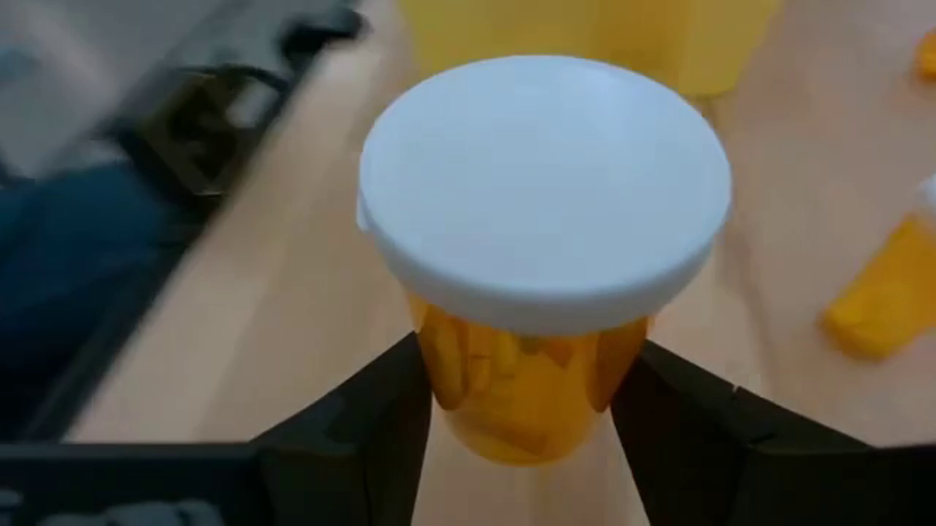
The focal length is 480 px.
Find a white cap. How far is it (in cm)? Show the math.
Pixel: (544, 197)
Edges: (359, 195), (730, 195)
Span in pixels = 730 - 359 = 371 px
True span: about 4.3 cm
Distance = focal length * true span / span in pixels = 480 * 4.3 / 371 = 5.6 cm
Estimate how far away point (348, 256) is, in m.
0.199
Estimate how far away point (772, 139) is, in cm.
21.8
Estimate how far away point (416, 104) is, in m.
0.066
